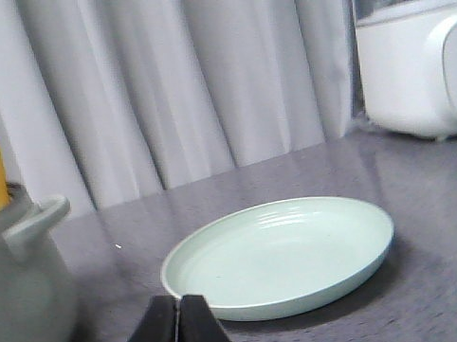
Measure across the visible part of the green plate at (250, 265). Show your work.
Physical span: about 18.6 cm
Opposite edges: (164, 284), (393, 234)
Span in pixels = sqrt((393 - 164)^2 + (284 - 234)^2) = 234 px
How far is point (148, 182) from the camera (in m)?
0.80
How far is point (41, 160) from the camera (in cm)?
77.9
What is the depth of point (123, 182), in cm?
80.6
